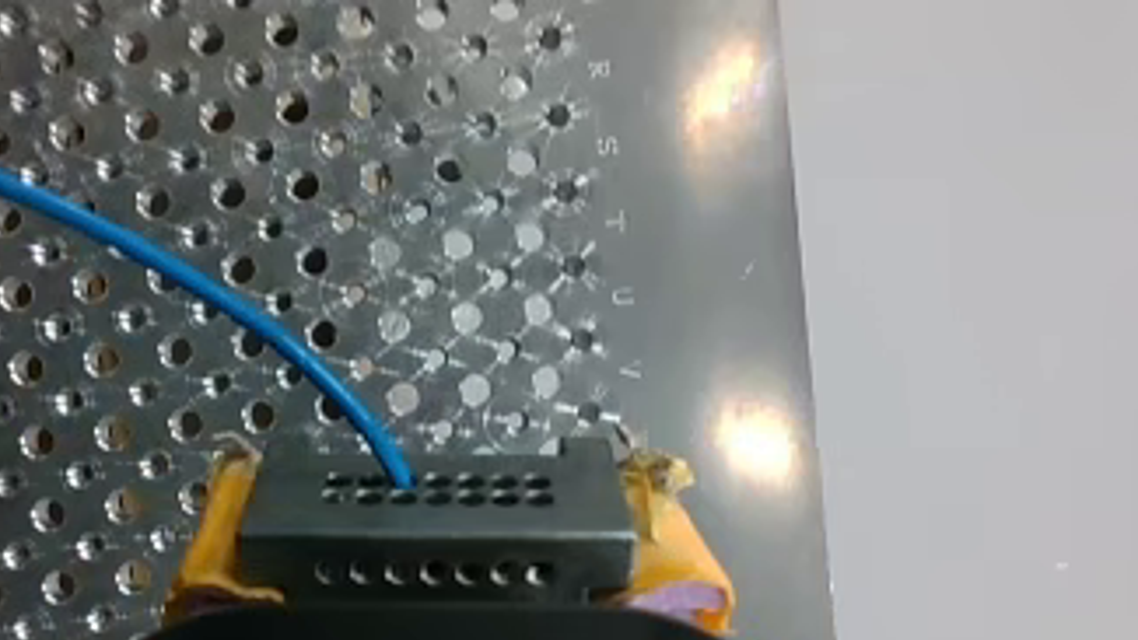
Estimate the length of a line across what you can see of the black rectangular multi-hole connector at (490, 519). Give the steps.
Actual size: about 4.1 cm
Edge pixels: (243, 519), (628, 519)
Apparent size = 628 - 243 = 385 px
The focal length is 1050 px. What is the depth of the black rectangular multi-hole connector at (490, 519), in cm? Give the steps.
Distance = focal length * actual size / apparent size = 1050 * 4.1 / 385 = 11.2 cm
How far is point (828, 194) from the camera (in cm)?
30.3
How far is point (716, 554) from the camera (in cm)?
30.8
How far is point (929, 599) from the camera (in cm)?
31.2
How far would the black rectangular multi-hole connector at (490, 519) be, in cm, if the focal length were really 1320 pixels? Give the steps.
Distance = focal length * actual size / apparent size = 1320 * 4.1 / 385 = 14.1 cm
